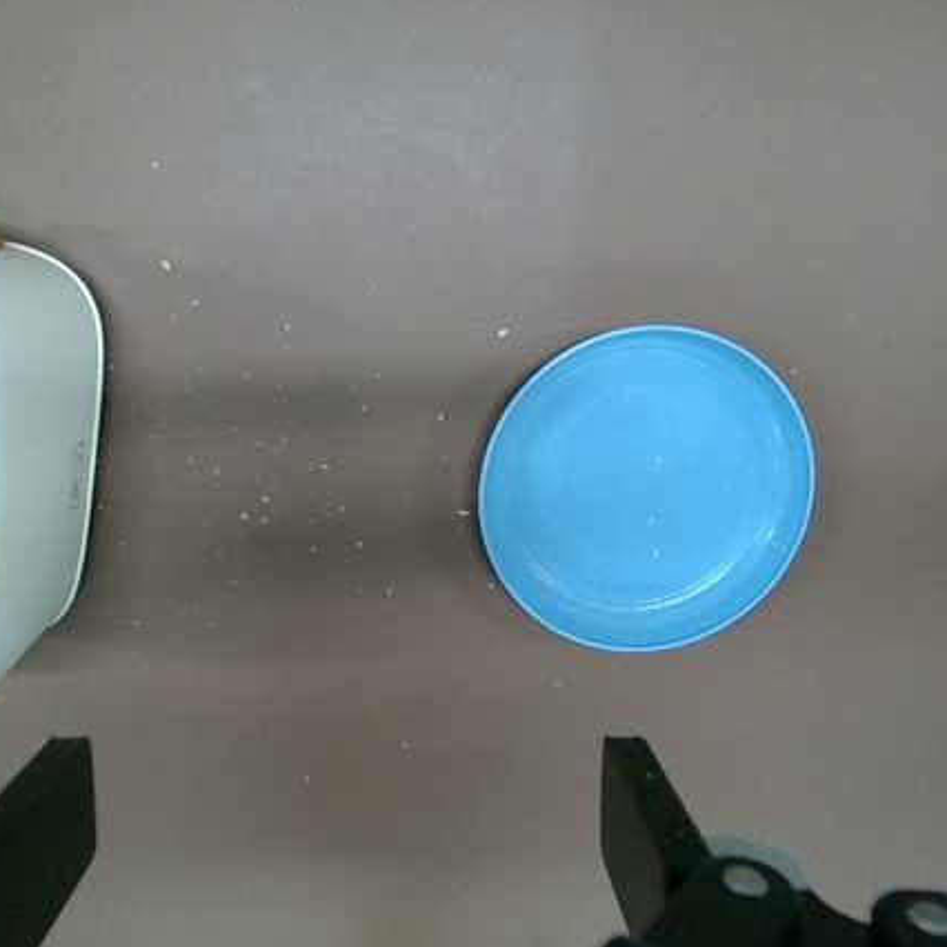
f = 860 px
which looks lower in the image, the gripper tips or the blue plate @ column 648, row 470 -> The gripper tips
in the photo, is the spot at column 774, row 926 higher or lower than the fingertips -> Lower
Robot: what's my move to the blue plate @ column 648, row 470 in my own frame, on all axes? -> Right by 15.6cm / up by 0.6cm / forward by 36.0cm
